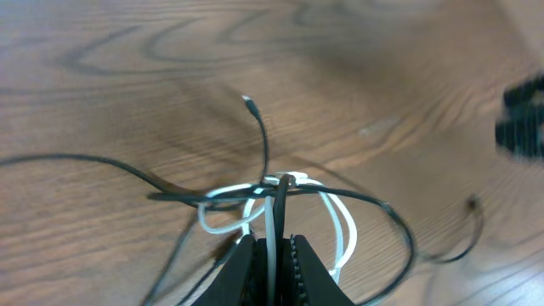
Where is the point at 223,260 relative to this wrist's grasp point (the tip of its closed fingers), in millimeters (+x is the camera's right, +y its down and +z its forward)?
(-57, 89, 221)

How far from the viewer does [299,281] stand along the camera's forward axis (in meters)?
0.066

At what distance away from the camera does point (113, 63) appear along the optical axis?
34.9 centimetres

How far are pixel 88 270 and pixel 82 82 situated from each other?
0.217 m

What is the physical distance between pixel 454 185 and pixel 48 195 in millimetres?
553

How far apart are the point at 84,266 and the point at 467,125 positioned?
1.988 feet

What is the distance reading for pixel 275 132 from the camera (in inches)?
15.10

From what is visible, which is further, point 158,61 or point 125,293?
point 158,61

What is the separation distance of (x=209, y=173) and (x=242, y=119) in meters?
0.087

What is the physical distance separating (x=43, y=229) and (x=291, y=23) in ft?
1.402

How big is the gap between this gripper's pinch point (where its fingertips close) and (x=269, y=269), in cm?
1.4

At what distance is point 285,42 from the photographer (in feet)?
1.430

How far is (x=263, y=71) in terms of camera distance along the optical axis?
1.337ft

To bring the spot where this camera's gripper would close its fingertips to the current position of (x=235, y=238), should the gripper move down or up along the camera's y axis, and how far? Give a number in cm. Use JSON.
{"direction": "down", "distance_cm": 6.7}

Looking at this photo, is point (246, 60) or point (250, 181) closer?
point (250, 181)

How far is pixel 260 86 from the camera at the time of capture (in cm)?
39.9

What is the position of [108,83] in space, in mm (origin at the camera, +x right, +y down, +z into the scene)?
(-205, -86, 339)

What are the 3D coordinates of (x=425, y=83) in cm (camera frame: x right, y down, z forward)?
(27.4, -12.6, 49.7)

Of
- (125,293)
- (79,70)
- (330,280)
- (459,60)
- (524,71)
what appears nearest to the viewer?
(330,280)

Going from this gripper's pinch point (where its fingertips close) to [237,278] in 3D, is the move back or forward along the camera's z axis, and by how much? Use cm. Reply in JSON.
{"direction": "back", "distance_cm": 3.0}

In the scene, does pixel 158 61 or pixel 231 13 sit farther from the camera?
pixel 231 13

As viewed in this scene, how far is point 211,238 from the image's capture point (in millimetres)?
320

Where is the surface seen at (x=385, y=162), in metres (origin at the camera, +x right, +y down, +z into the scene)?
(0.170, 0.014, 0.420)

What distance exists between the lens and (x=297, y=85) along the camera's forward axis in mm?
417

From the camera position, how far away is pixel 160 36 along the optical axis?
378 mm

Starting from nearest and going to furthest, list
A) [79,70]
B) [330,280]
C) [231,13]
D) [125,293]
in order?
[330,280] → [125,293] → [79,70] → [231,13]

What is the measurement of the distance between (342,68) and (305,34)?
8.2cm
